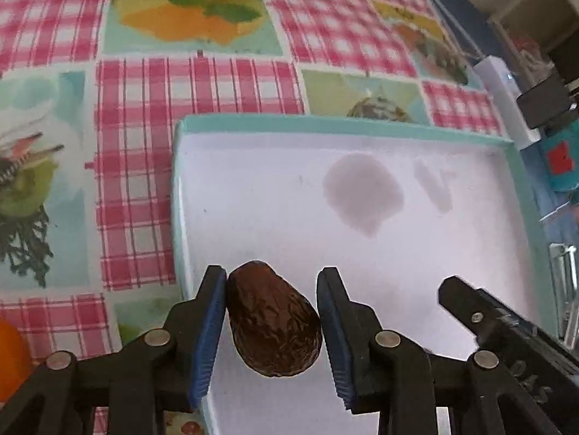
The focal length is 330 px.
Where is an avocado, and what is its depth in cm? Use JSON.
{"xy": [275, 330], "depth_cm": 9.7}
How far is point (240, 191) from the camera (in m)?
0.168
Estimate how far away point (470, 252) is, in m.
0.217
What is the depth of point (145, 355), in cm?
6.7
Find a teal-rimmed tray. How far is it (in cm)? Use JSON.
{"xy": [371, 125], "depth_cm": 18.5}
